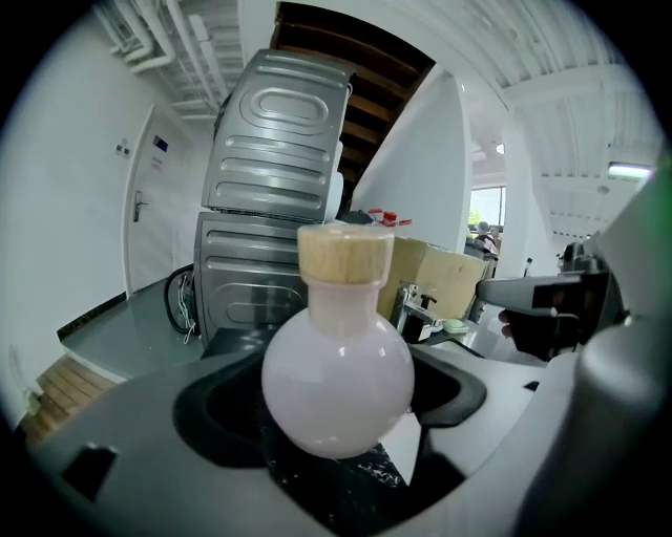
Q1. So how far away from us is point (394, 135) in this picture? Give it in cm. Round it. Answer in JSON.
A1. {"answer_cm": 140}

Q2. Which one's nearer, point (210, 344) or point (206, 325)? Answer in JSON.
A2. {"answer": "point (210, 344)"}

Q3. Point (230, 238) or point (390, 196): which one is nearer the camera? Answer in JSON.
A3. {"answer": "point (230, 238)"}

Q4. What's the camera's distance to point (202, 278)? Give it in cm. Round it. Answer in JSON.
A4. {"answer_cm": 50}

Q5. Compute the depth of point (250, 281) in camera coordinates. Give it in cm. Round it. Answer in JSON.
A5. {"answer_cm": 56}

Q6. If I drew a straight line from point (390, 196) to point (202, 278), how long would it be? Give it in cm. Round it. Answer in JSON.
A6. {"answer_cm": 165}

